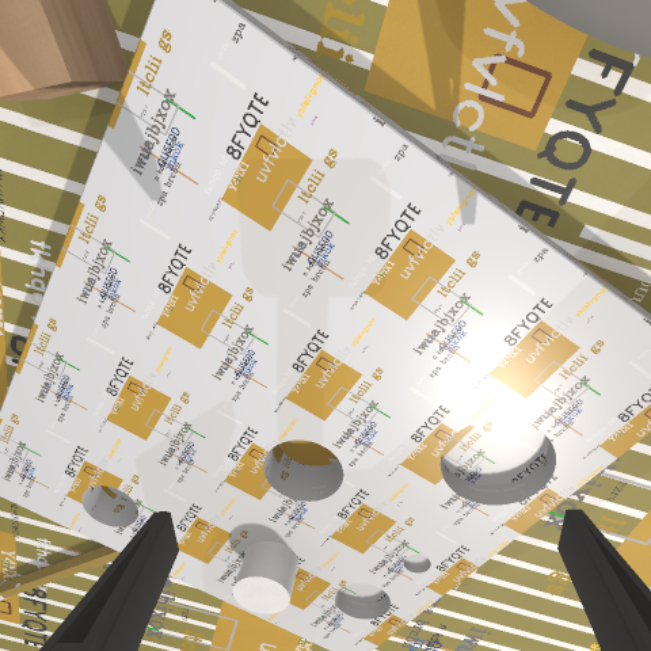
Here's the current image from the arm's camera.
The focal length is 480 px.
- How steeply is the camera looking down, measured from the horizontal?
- 62 deg.
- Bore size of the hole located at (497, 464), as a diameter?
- 42 mm.
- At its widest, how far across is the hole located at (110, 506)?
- 24 mm.
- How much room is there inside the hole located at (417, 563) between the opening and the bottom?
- 4 mm.
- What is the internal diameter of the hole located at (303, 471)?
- 32 mm.
